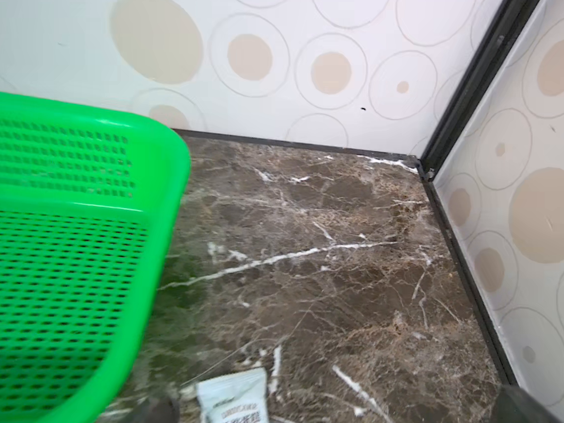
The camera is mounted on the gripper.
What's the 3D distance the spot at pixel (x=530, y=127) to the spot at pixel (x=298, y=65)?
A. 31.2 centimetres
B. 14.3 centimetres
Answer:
A. 31.2 centimetres
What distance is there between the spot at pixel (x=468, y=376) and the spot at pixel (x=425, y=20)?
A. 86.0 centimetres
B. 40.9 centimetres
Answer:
B. 40.9 centimetres
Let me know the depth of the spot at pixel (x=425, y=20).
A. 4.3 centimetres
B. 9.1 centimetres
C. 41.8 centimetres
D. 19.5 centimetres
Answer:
C. 41.8 centimetres
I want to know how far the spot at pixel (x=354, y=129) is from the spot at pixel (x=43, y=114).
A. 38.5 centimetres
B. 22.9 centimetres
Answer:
A. 38.5 centimetres
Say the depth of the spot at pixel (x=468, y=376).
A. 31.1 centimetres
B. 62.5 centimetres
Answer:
A. 31.1 centimetres
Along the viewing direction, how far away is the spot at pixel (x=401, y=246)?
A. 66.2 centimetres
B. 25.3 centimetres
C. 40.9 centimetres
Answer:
C. 40.9 centimetres
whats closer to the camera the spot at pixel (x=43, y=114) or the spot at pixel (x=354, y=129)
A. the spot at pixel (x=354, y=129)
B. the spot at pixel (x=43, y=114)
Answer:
B. the spot at pixel (x=43, y=114)
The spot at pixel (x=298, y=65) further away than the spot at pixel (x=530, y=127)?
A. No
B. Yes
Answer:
B. Yes
